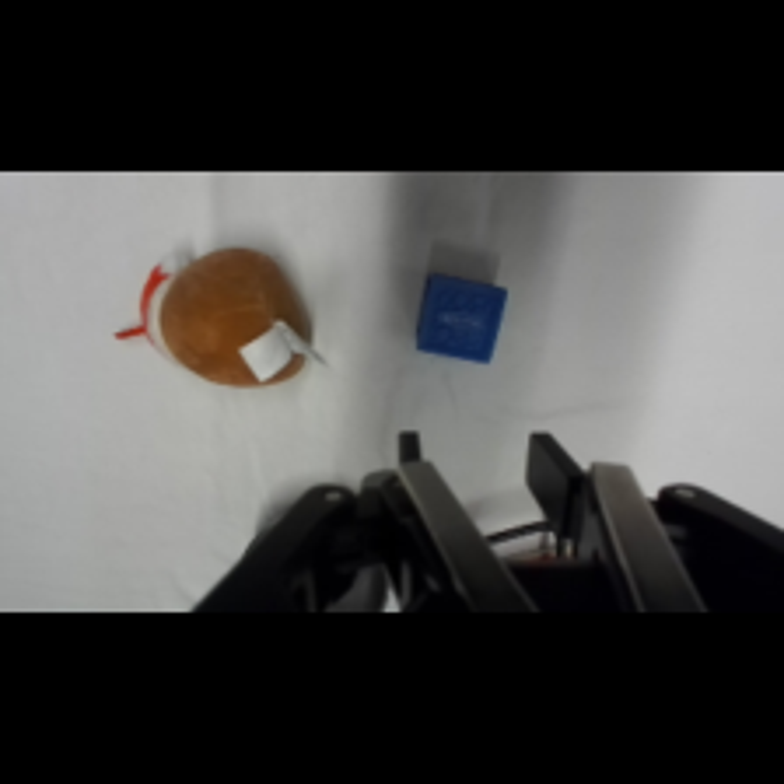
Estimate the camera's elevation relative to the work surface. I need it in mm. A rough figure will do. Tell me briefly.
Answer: It's 360 mm up.
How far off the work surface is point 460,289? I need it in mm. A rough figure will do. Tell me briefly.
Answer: Its height is 49 mm.
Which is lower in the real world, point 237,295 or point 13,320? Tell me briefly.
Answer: It's point 13,320.
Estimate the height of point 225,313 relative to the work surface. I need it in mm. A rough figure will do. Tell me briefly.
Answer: It's 75 mm up.
